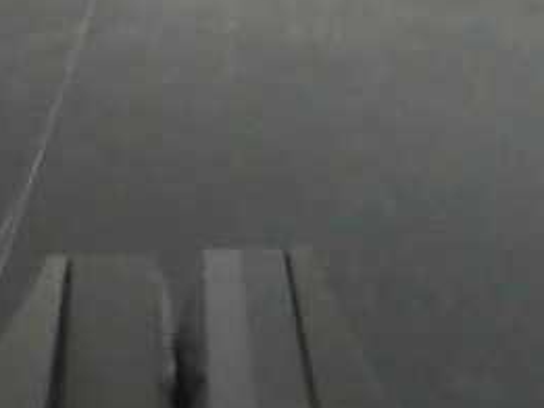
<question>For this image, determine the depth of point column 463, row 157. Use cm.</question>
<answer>40.9 cm</answer>
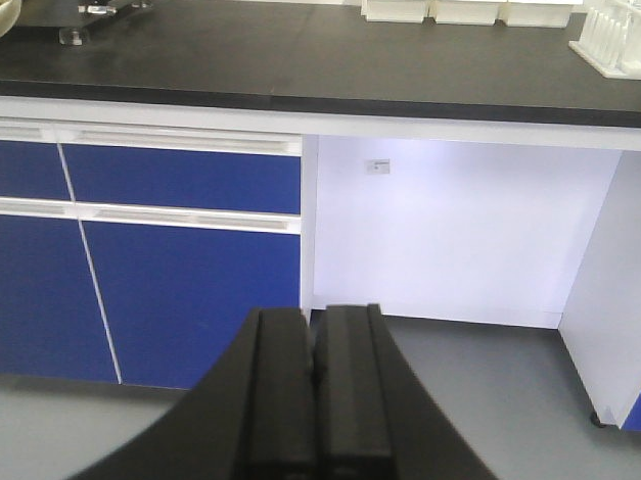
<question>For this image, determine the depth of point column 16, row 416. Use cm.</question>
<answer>110.9 cm</answer>
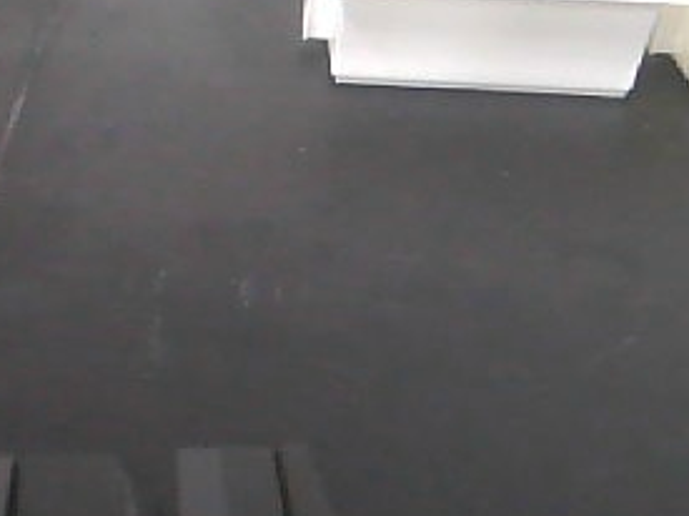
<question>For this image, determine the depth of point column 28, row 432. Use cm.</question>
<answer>34.6 cm</answer>
